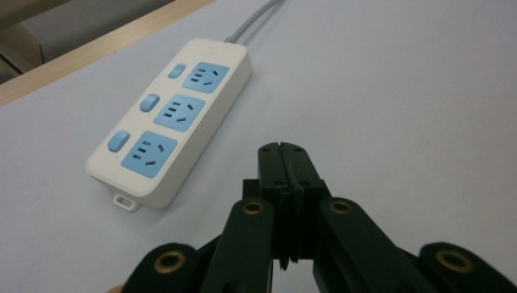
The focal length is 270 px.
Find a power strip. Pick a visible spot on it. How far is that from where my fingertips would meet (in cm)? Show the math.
Where the fingertips would meet: pixel (281, 164), depth ~ 11.4 cm
Power strip: pixel (173, 120), depth ~ 21.4 cm
Forward = object depth - fingertip depth = 21.4 - 11.4 = 10.0 cm
Right of the fingertips ~ -7.8 cm
Down from the fingertips ~ -2.9 cm
Total distance = sqrt(forward**2 + right**2 + down**2) = sqrt(10.0**2 + (-7.8)**2 + (-2.9)**2) = 13.0 cm
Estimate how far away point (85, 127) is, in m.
0.269
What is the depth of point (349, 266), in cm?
5.5
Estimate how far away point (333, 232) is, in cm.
6.3
